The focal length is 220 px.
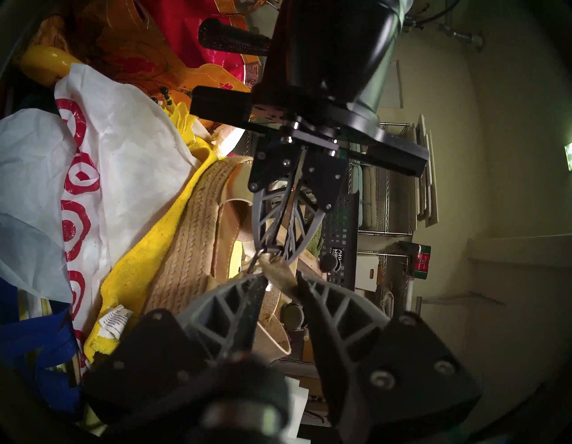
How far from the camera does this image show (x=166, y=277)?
0.182m

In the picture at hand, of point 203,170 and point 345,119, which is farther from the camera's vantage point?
point 203,170

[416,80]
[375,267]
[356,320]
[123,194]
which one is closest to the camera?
[356,320]

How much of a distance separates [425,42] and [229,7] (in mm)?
3957

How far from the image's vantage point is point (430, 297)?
2.289 m

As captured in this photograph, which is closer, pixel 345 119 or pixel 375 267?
pixel 345 119

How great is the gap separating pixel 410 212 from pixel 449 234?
68.9 cm

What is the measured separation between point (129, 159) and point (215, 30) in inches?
4.62

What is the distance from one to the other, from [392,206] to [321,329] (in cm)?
253.6

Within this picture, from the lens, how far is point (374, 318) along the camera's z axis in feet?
0.253

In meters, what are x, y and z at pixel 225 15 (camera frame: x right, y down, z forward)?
(-0.103, -0.359, 0.331)

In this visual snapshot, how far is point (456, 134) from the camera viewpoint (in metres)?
2.438

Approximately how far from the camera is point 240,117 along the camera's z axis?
130 mm

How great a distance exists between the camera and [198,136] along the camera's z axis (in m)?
0.346

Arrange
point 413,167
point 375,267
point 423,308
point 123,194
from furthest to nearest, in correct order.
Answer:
point 423,308 > point 375,267 > point 123,194 > point 413,167

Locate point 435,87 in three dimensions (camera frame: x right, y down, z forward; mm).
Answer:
(2085, -1749, 2563)

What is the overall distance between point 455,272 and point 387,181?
136.0cm

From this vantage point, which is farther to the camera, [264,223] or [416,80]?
[416,80]

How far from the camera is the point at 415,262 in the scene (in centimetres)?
194.7

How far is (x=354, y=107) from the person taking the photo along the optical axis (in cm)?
9.5

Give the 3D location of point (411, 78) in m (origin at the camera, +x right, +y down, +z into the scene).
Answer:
(1.772, -1.901, 2.658)

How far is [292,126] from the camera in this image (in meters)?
0.110

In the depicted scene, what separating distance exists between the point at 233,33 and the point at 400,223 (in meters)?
2.521
